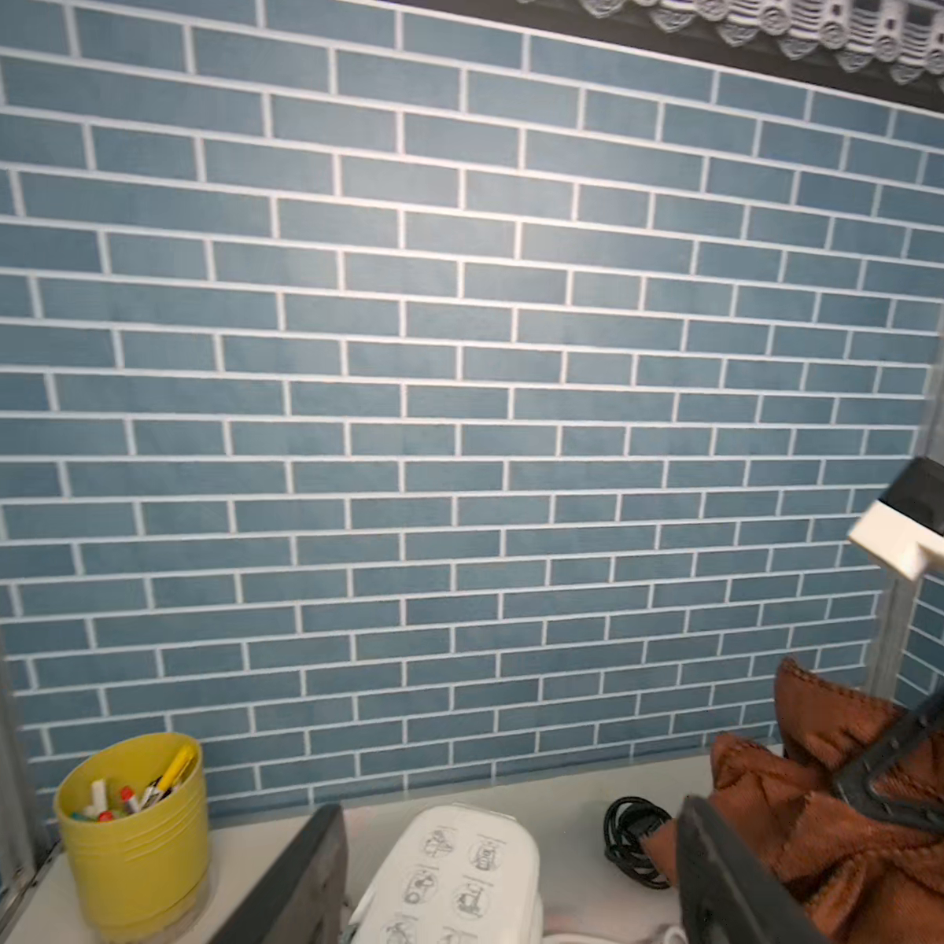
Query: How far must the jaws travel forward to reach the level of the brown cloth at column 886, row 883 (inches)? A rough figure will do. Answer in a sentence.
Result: The forward offset of the brown cloth from the gripper's fingertips along the approach axis is 2 inches.
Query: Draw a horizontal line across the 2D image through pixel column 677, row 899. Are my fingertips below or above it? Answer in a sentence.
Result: The fingertips appear above pixel column 677, row 899 in the 2D image.
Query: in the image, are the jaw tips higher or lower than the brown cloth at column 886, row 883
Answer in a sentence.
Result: The jaw tips are higher in the image.
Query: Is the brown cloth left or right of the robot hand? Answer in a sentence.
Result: The lateral correction needed for the brown cloth is to the right.
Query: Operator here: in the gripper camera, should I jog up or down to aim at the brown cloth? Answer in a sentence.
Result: In the gripper's camera frame, the direction toward the brown cloth is down.
